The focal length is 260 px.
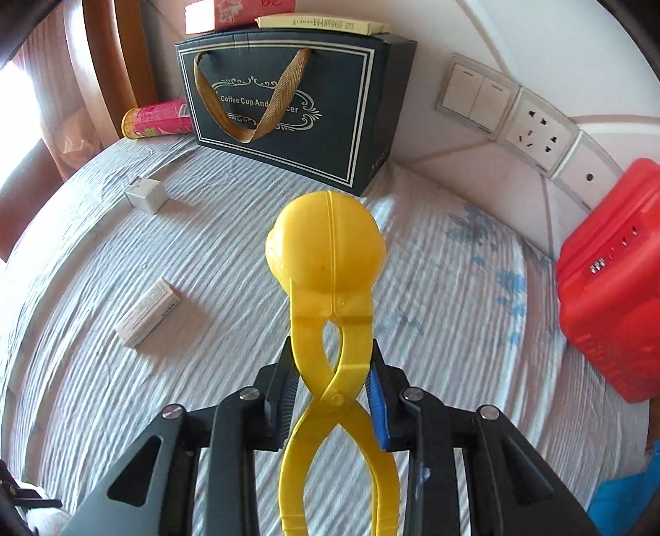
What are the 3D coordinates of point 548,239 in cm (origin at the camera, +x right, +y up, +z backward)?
(30.9, 4.5, -26.8)

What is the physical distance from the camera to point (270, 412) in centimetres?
7.1

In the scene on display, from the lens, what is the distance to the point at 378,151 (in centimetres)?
27.3

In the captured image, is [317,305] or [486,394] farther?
[486,394]

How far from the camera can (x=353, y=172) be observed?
265 millimetres

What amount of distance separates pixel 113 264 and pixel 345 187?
0.273 meters

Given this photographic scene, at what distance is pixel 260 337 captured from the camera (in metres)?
0.186

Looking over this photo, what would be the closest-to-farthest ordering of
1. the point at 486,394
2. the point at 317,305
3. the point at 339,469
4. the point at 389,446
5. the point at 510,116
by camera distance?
the point at 389,446
the point at 317,305
the point at 339,469
the point at 486,394
the point at 510,116

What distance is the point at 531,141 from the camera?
0.202 metres

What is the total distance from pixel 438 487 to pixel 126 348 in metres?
0.240

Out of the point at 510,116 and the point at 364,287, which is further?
the point at 510,116

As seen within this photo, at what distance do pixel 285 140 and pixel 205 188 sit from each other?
10.6cm

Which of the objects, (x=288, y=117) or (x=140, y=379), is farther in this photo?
(x=288, y=117)

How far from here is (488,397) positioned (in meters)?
0.167

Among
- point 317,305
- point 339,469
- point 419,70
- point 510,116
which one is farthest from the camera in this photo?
point 419,70

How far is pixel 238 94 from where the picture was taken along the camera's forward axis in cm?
23.1

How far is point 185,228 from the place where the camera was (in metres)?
0.234

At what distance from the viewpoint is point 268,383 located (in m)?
0.084

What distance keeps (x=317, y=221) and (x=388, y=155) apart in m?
0.281

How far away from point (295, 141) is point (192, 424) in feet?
0.892

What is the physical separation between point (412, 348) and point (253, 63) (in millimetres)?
300

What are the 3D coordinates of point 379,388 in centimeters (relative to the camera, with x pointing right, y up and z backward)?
(1.7, -4.2, -8.3)

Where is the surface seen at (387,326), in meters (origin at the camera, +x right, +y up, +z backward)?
(0.046, -0.046, -0.197)
